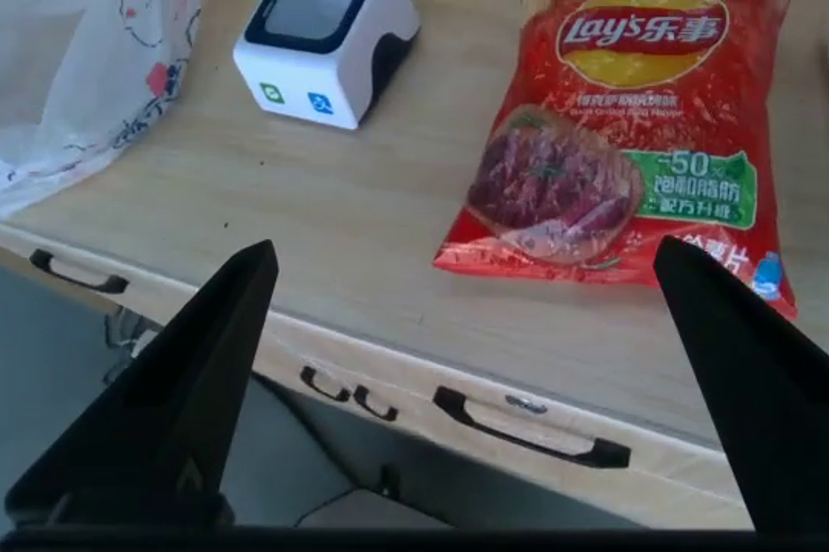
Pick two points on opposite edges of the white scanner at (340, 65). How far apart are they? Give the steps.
Actual size: about 12.1 cm
Endpoints: (235, 65), (399, 65)
Size in the image = 399 - 235 = 164 px
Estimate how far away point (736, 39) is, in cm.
25.7
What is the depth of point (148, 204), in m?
0.399
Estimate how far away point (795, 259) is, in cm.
27.6
